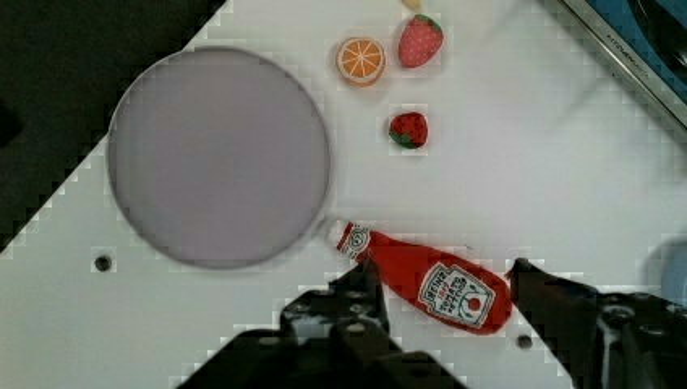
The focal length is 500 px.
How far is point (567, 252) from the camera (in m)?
0.588
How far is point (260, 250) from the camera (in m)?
0.561
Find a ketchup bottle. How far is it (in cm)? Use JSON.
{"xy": [430, 281], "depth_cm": 53.2}
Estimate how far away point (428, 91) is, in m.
0.579
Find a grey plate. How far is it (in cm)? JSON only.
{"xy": [219, 159], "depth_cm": 55.9}
